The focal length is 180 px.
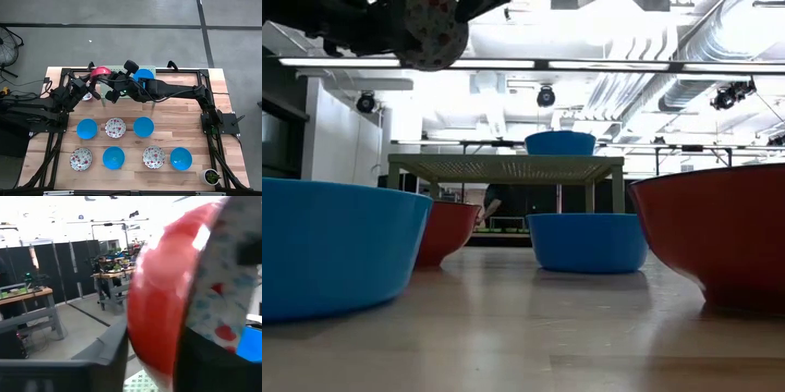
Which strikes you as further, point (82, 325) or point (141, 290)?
point (82, 325)

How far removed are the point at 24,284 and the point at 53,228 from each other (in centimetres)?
236.1

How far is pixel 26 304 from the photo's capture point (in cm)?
295.3

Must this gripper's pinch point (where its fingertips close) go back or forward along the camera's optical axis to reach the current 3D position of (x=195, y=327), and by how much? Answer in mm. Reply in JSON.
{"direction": "forward", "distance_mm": 40}

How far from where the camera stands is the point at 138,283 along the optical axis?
0.262 ft

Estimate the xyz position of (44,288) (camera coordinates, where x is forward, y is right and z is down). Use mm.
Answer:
(2916, -1432, -85)

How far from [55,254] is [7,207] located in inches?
55.94

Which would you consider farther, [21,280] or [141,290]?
[21,280]

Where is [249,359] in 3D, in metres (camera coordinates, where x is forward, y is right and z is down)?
(0.325, 0.224, 0.124)

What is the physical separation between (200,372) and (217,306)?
0.110 metres

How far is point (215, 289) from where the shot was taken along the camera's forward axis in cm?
15.2

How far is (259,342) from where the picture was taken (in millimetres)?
319

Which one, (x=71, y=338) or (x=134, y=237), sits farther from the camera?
(x=134, y=237)

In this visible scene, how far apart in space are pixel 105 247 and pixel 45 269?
1.773 metres

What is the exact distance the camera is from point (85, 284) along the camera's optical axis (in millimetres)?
5155

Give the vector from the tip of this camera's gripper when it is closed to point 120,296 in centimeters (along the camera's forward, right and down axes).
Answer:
(436.7, -26.5, 4.2)

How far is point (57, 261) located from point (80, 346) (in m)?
2.933

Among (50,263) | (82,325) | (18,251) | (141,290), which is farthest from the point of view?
(50,263)

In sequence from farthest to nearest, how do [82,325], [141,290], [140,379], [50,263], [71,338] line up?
[50,263]
[82,325]
[71,338]
[140,379]
[141,290]

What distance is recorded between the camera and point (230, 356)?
0.061m

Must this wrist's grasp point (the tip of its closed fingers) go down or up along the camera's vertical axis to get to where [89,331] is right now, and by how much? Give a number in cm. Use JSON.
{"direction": "down", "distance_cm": 63.9}

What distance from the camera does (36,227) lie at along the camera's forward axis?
4431 millimetres

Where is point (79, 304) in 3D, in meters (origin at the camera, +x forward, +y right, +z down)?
(4.985, -1.448, 0.300)

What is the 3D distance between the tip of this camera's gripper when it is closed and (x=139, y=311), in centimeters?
3.5

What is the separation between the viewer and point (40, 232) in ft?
14.756

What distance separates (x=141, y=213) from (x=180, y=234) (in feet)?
19.214

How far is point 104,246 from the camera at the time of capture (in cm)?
521.1
